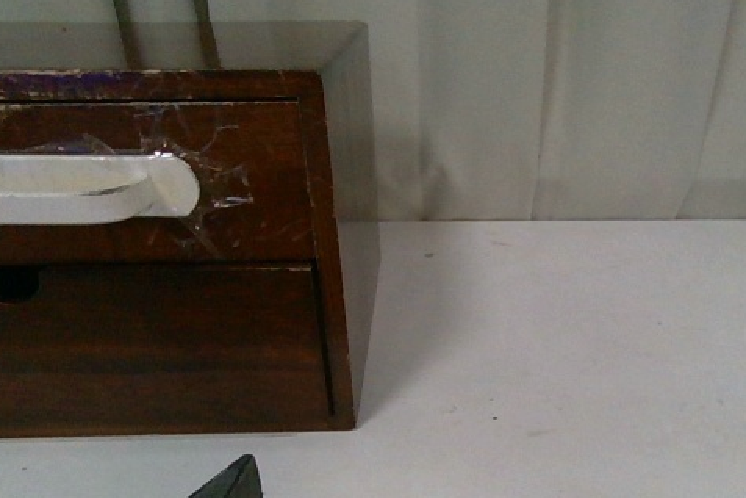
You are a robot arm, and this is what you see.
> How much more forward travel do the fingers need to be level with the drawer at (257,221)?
Around 22.4 cm
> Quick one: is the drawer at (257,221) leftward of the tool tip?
Yes
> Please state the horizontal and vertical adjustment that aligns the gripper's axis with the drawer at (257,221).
Left 10.8 cm; down 4.1 cm
